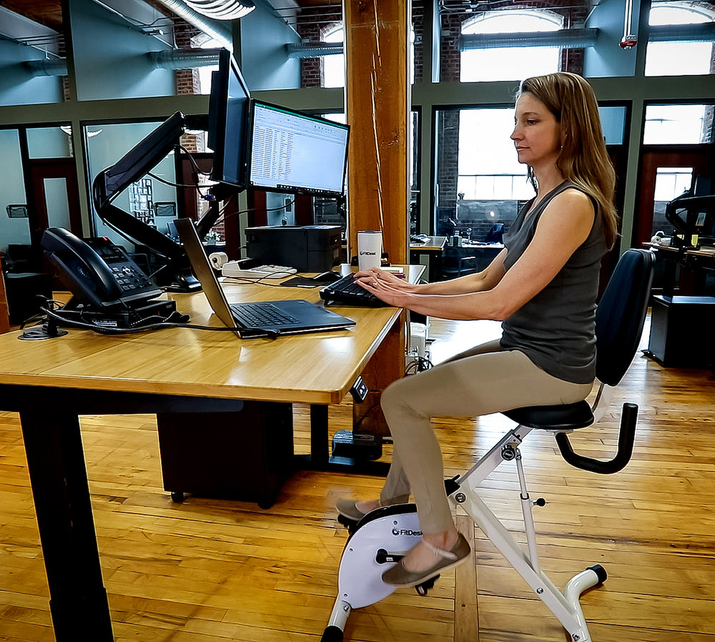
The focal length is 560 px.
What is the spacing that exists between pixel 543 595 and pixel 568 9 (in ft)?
25.4

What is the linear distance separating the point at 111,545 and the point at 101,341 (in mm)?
1048

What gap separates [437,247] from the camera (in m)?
4.38

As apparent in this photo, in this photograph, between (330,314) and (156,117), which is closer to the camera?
(330,314)

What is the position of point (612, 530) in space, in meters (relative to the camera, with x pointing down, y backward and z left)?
(0.73, -1.93, -0.88)

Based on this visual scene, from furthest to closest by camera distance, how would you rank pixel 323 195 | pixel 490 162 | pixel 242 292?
pixel 490 162 > pixel 323 195 > pixel 242 292

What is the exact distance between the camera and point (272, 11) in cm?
717

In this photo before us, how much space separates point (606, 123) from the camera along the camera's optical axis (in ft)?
22.4

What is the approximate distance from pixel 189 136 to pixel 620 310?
8383 mm

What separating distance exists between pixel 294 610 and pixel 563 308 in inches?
43.0

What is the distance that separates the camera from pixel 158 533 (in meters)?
1.93

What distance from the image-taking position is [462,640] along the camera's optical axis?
4.74 ft

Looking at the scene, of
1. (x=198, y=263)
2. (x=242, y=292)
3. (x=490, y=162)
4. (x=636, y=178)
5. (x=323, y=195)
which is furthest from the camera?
(x=490, y=162)

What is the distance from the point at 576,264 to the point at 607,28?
695cm

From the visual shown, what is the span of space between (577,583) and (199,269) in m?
1.35

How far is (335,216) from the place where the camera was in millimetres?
8242

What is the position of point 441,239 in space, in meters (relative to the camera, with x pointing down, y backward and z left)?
(-0.78, -5.33, -0.80)

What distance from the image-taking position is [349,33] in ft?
8.06

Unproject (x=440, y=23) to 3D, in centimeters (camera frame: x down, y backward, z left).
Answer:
(-395, -737, -109)

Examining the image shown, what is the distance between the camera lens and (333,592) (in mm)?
1622

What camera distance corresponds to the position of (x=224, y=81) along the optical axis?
144cm

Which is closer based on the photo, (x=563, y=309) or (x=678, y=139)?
(x=563, y=309)

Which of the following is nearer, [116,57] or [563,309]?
[563,309]
